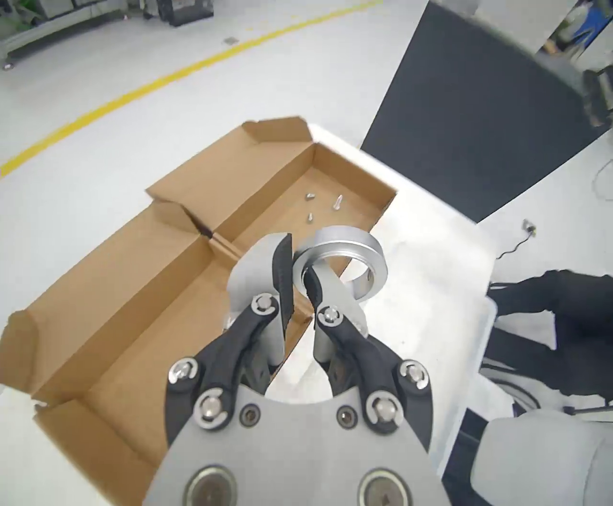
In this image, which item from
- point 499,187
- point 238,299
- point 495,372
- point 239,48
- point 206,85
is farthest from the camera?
point 239,48

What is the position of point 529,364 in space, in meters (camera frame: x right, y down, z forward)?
(0.888, 0.416, 0.808)

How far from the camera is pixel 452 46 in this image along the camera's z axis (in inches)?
29.12

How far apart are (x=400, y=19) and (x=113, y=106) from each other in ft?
13.015

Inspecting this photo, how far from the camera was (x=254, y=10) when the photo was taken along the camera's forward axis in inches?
93.28

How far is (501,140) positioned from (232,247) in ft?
3.662

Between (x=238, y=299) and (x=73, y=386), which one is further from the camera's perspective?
(x=73, y=386)

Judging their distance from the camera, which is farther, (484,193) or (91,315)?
(484,193)

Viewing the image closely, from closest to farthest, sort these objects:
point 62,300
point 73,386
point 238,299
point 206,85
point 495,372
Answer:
point 238,299 < point 73,386 < point 62,300 < point 495,372 < point 206,85

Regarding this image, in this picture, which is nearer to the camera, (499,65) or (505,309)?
(499,65)

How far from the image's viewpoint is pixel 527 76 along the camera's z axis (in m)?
0.664

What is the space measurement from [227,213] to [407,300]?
1.253ft

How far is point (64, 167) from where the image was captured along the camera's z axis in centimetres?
123.3

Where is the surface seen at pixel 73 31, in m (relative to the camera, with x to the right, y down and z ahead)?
(-2.047, -2.038, 1.757)

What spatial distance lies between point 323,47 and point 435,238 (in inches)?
107.91

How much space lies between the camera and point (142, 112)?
1494 mm

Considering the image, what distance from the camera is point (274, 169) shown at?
1.515 feet

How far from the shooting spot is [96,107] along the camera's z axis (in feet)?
4.762

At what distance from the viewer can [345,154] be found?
596mm

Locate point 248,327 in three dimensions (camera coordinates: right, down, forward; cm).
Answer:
(-1.7, 2.5, 7.9)

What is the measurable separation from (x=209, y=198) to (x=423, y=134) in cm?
103.8

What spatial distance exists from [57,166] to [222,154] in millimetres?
1395

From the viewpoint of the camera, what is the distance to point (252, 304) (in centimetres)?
8.5
